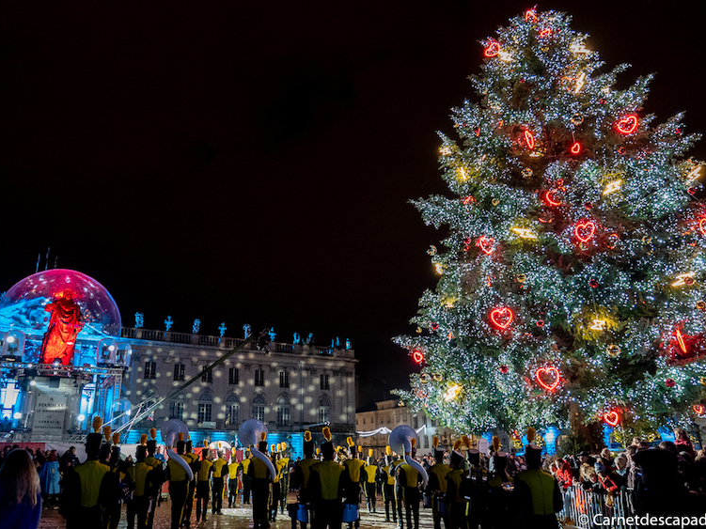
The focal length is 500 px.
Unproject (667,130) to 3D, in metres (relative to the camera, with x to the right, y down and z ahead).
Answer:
(8.76, -3.73, 13.79)

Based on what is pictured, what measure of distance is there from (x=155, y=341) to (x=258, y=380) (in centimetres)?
1007

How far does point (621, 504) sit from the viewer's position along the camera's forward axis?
31.4 ft

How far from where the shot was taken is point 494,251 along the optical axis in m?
14.3

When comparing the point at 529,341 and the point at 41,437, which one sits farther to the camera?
the point at 41,437

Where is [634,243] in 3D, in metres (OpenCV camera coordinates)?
(7.26, -0.53, 12.82)

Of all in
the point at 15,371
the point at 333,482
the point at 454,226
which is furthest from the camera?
the point at 15,371

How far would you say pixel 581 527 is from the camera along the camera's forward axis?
11008 mm

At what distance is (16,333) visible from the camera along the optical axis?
76.6 feet

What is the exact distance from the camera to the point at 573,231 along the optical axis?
501 inches

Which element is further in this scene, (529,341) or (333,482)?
(529,341)

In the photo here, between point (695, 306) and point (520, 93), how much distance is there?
25.8ft

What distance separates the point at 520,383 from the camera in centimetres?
1301

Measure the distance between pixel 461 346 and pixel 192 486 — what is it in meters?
8.04

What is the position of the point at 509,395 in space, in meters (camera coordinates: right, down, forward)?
(4.20, 3.52, 13.41)

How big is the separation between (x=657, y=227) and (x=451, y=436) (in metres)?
15.2

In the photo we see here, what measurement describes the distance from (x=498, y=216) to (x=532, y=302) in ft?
8.88

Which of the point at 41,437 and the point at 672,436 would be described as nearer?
the point at 672,436

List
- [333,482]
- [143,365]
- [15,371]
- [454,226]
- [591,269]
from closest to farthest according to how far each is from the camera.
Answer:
[333,482] → [591,269] → [454,226] → [15,371] → [143,365]

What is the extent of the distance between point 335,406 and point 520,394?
39.1 meters

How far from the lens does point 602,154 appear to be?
14190 millimetres

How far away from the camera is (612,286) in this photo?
12.6 m

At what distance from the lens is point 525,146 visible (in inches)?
593
